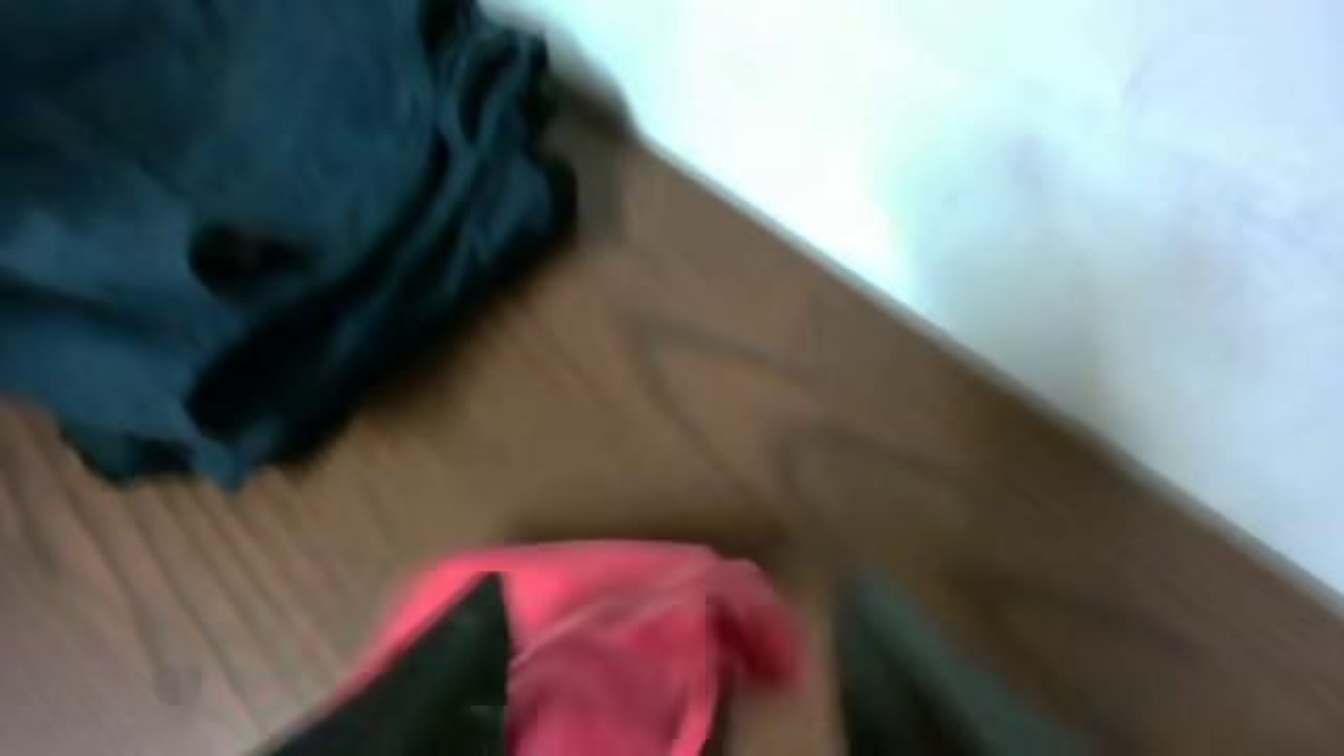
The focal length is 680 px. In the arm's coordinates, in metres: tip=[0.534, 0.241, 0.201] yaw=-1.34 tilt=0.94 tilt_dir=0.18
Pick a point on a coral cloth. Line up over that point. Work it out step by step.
Coral cloth: at (610, 628)
Going straight down, the gripper lands at: (632, 706)
Gap right in the picture ≈ -0.009 m
Gap up in the picture ≈ 0.026 m
Picture right, in the arm's axes = (cos(yaw), sin(yaw)) = (cos(-1.34), sin(-1.34)) = (0.229, -0.973)
Picture up, in the arm's axes = (-sin(yaw), cos(yaw)) = (0.973, 0.229)
Move = gap right * picture right + gap up * picture up = -0.009 * (0.229, -0.973) + 0.026 * (0.973, 0.229) = (0.023, 0.015) m
Target = tip + move = (0.534, 0.241) + (0.023, 0.015) = (0.557, 0.256) m
Length of the move = sqrt(0.023^2 + 0.015^2) = 0.027 m
Lined up before moving (within 0.02 m)? 0.027 >= 0.02, so no
